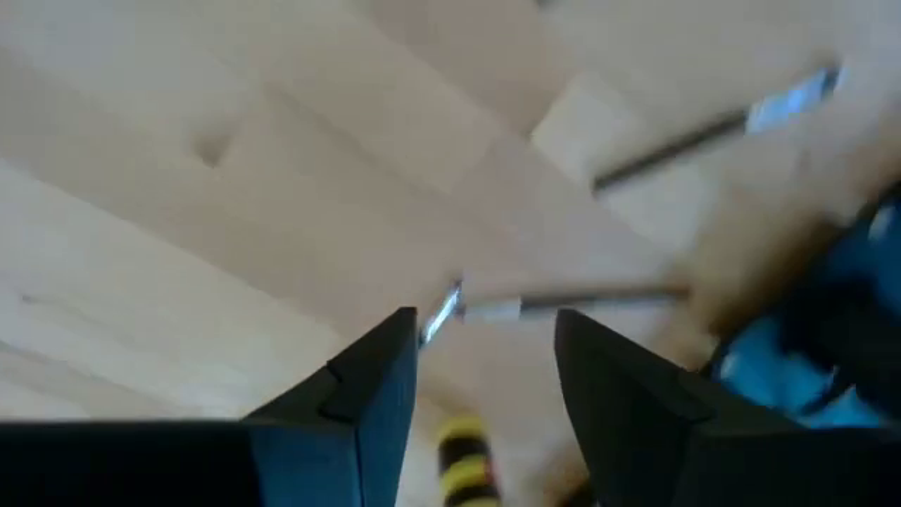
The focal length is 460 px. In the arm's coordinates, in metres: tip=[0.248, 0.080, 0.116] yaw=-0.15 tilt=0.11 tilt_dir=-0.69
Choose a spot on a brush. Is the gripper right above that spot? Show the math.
Brush: pixel (565, 299)
Spot straight below the gripper: (446, 181)
Error right in the picture ≈ 0.069 m
Error up in the picture ≈ -0.070 m
Picture right, in the arm's axes = (cos(yaw), sin(yaw)) = (cos(-0.15), sin(-0.15)) = (0.989, -0.149)
Picture up, in the arm's axes = (-sin(yaw), cos(yaw)) = (0.149, 0.989)
Move = error right * picture right + error up * picture up = 0.069 * (0.989, -0.149) + (-0.070) * (0.149, 0.989) = (0.058, -0.080) m
Target = tip + move = (0.248, 0.080) + (0.058, -0.080) = (0.306, 0.000) m
Length of the move = sqrt(0.058^2 + (-0.080)^2) = 0.099 m
Lined up (within 0.02 m)? 0.099 >= 0.02, so no
